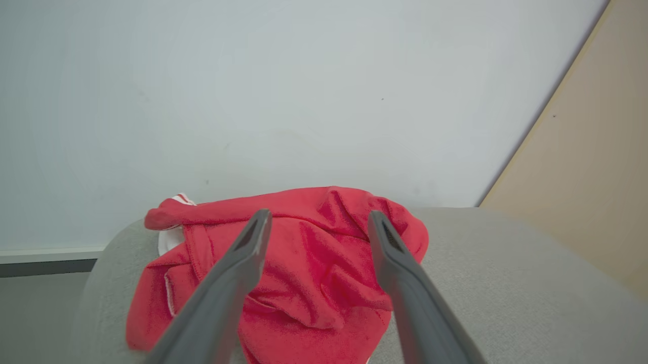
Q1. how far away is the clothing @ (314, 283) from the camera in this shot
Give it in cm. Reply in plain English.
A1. From the viewpoint of this photo, the clothing @ (314, 283) is 17.3 centimeters away.

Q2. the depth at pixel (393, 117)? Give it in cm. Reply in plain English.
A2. From the lens, pixel (393, 117) is about 67.6 centimeters away.

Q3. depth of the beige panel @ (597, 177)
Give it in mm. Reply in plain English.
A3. The beige panel @ (597, 177) has a depth from the camera of 638 millimeters.

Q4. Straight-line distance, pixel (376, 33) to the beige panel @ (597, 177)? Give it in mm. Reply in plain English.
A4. The real-world distance between pixel (376, 33) and the beige panel @ (597, 177) is approximately 716 millimeters.

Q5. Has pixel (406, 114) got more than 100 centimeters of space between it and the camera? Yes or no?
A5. no

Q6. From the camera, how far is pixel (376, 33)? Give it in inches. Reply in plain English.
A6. The range from the camera to pixel (376, 33) is 21.0 inches.

